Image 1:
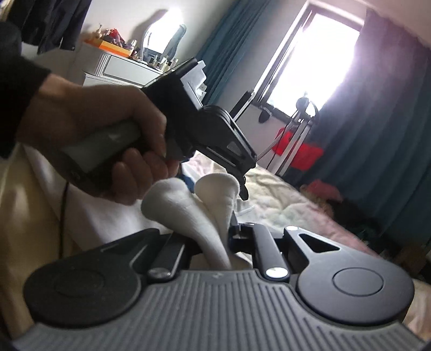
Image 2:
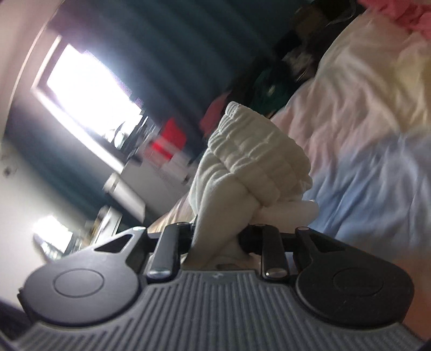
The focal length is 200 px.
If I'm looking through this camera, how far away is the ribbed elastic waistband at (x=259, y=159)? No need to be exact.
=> 11 centimeters
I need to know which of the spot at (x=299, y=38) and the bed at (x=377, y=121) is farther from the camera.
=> The spot at (x=299, y=38)
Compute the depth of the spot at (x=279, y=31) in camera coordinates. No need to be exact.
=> 125 centimeters
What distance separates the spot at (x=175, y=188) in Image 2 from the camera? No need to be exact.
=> 140 centimeters
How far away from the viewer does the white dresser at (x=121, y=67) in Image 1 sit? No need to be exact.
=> 103 centimeters
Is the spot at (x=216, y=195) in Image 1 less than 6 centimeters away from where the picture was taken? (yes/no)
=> No
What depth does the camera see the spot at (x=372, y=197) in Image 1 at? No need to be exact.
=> 127 centimeters
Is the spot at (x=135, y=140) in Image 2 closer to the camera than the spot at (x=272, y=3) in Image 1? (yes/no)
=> Yes
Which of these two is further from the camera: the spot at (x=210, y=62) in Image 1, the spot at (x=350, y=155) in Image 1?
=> The spot at (x=210, y=62) in Image 1
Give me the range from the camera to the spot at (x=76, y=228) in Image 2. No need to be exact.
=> 174 centimeters
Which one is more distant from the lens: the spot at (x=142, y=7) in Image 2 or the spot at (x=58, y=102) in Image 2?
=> The spot at (x=58, y=102) in Image 2
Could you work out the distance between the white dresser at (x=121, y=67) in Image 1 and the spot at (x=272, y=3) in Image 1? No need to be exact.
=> 186 centimeters
